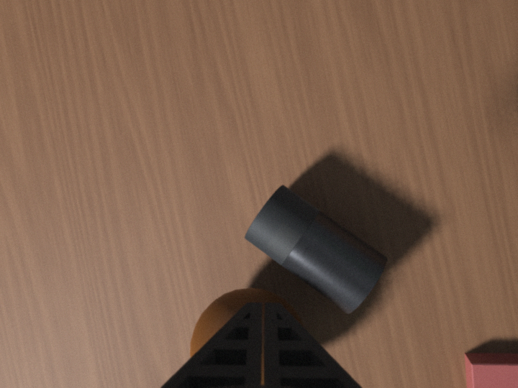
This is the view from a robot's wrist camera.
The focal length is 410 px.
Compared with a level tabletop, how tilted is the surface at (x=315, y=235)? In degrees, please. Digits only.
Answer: 29
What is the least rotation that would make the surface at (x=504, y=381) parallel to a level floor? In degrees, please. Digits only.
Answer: 0
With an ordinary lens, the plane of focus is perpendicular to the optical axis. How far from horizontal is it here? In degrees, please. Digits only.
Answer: 13
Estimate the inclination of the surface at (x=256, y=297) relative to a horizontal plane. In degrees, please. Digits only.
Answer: 78
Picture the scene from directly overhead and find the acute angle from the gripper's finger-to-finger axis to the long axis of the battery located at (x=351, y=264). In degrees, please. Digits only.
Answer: 34
